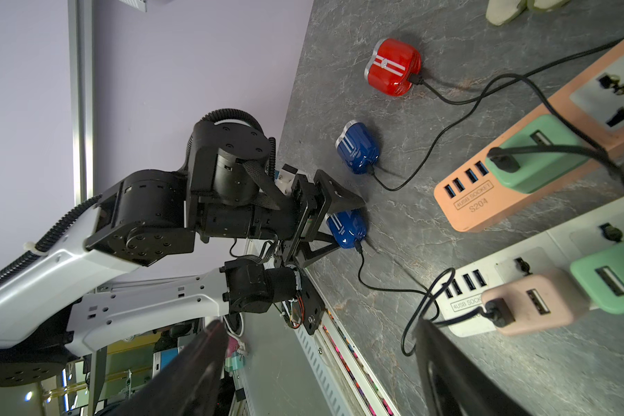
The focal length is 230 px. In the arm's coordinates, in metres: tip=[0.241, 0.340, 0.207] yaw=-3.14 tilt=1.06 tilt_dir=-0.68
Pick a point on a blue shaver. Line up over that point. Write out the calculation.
Blue shaver: at (356, 146)
Spot straight below the gripper: (486, 284)
Gap right in the image ~ -0.145 m
Gap up in the image ~ 0.149 m
Image right, in the arm's axes = (cos(yaw), sin(yaw)) = (cos(-3.14), sin(-3.14)) = (-1.000, -0.002)
Image up, in the arm's axes = (-sin(yaw), cos(yaw)) = (0.002, -1.000)
Move = gap right * image right + gap up * image up = -0.145 * (-1.000, -0.002) + 0.149 * (0.002, -1.000) = (0.145, -0.149) m
Target = tip + move = (0.241, 0.340) + (0.145, -0.149) = (0.386, 0.191) m
Length of the move = sqrt(0.145**2 + (-0.149)**2) = 0.208 m
Lined up already (within 0.02 m)? 0.208 >= 0.02, so no
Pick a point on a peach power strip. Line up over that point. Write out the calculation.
Peach power strip: at (587, 109)
Spot straight below the gripper: (486, 284)
Gap right in the image ~ 0.065 m
Gap up in the image ~ 0.114 m
Image right, in the arm's axes = (cos(yaw), sin(yaw)) = (cos(-3.14), sin(-3.14)) = (-1.000, -0.002)
Image up, in the arm's axes = (-sin(yaw), cos(yaw)) = (0.002, -1.000)
Move = gap right * image right + gap up * image up = 0.065 * (-1.000, -0.002) + 0.114 * (0.002, -1.000) = (-0.065, -0.114) m
Target = tip + move = (0.241, 0.340) + (-0.065, -0.114) = (0.176, 0.226) m
Length of the move = sqrt((-0.065)**2 + (-0.114)**2) = 0.131 m
Lined up already (within 0.02 m)? 0.131 >= 0.02, so no
